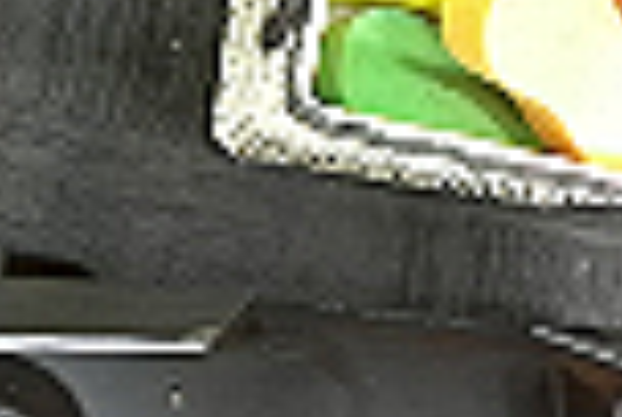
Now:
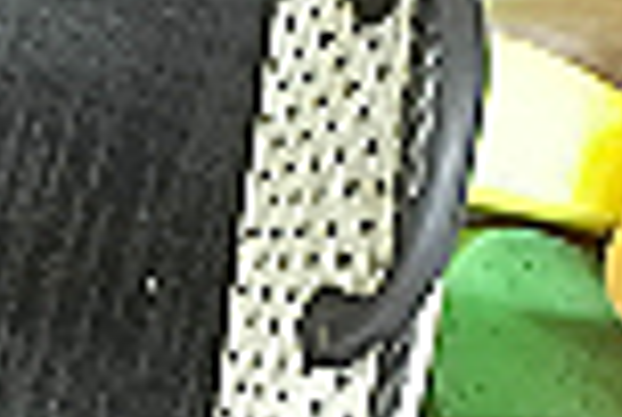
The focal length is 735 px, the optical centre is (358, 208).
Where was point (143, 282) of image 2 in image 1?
[168, 43]
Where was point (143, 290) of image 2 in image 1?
[168, 48]
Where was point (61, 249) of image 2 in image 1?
[122, 17]
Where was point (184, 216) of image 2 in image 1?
[194, 5]
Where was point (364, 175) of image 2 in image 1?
out of view
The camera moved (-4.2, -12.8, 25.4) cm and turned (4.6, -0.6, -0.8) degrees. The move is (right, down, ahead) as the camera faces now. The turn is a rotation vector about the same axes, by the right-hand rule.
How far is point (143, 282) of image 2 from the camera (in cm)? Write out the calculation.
Match in image 1: (168, 43)
Lens distortion: small
With the camera's turn undone = (168, 43) rotated by (-4.6, 0.6, 0.8) degrees = (181, 102)
Shift in y = 102 - 282 = -180 px
Pixels from centre = 102 - 208 = -106 px
Depth = (focal length × move down - pixels from centre × move ahead) / shift = (735 × (-12.8) - (-106) × 25.4) / (-180) = (-9408 - (-2692.4)) / (-180) = -6715.6 / (-180) = 37.3 cm
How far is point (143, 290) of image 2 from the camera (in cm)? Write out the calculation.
Match in image 1: (168, 48)
Lens distortion: small
With the camera's turn undone = (168, 48) rotated by (-4.6, 0.6, 0.8) degrees = (181, 107)
Shift in y = 107 - 290 = -183 px
Pixels from centre = 107 - 208 = -101 px
Depth = (focal length × move down - pixels from centre × move ahead) / shift = (735 × (-12.8) - (-101) × 25.4) / (-183) = (-9408 - (-2565.4)) / (-183) = -6842.6 / (-183) = 37.4 cm
